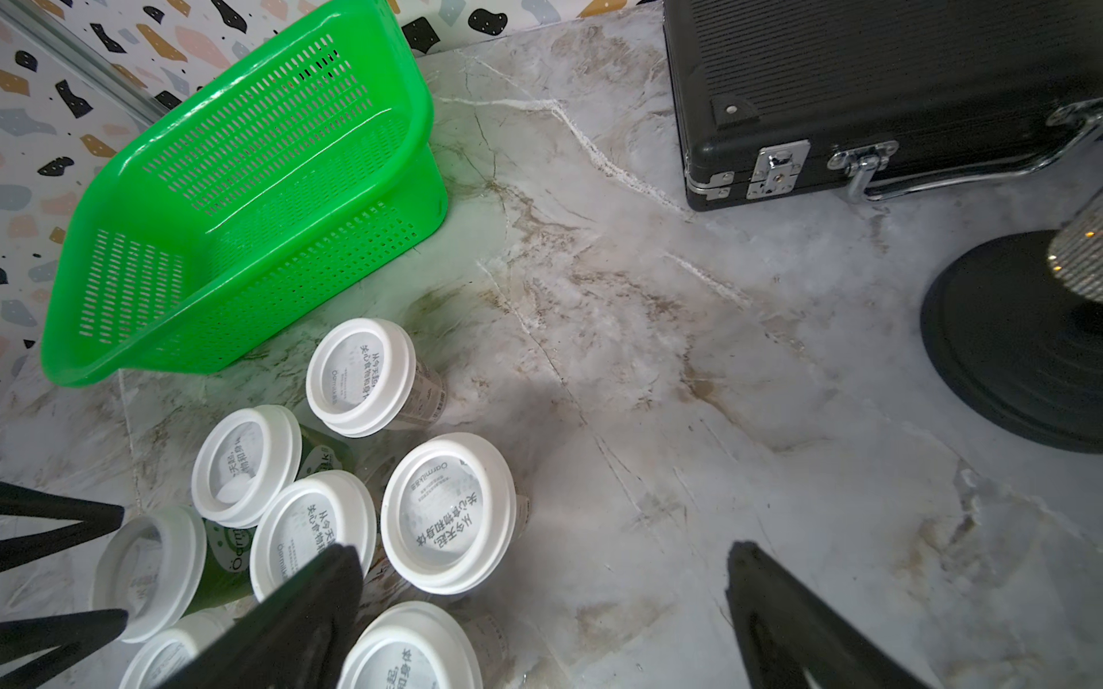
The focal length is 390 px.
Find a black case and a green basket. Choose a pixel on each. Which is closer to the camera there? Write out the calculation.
Black case: pixel (959, 82), depth ~ 20.4 cm
Green basket: pixel (281, 185), depth ~ 45.3 cm
Depths: 20.4 < 45.3
Closer to the camera: black case
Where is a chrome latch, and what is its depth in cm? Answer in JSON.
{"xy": [779, 163], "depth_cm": 23.7}
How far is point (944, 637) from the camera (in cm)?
18.1
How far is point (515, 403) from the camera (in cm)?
28.4
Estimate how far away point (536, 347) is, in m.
0.29
